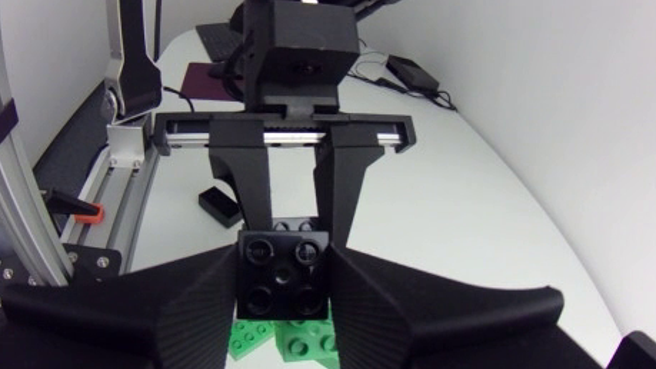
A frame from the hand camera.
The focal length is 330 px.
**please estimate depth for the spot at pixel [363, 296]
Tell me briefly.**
Somewhere near 6.8 cm.

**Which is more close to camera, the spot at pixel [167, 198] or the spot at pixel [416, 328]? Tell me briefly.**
The spot at pixel [416, 328].

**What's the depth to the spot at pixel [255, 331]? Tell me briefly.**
30.9 cm from the camera.

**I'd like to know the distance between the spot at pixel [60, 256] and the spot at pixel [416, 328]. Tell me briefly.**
I'd say 27.5 cm.

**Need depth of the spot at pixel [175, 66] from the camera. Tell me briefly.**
Approximately 82.0 cm.

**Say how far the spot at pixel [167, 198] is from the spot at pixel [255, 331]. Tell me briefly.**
I'd say 24.8 cm.

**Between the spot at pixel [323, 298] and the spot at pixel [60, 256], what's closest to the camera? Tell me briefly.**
The spot at pixel [323, 298] is closest.

